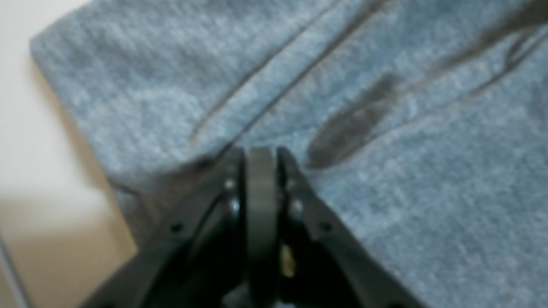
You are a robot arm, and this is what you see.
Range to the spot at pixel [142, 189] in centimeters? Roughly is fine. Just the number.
14

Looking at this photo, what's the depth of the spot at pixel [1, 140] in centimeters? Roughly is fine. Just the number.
15

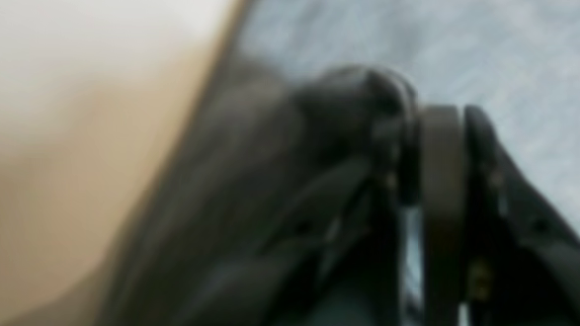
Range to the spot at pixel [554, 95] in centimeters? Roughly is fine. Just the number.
16

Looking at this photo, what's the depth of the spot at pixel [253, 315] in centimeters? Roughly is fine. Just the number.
7

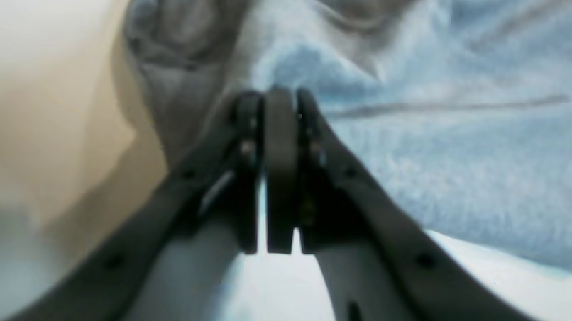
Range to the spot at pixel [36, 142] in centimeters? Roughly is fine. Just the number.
17

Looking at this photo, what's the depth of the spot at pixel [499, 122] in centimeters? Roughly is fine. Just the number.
19

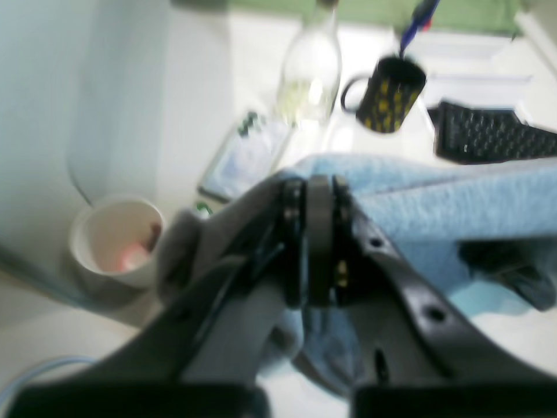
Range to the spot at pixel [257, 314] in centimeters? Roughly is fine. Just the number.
9

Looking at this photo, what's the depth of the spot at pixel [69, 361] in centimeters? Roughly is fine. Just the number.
35

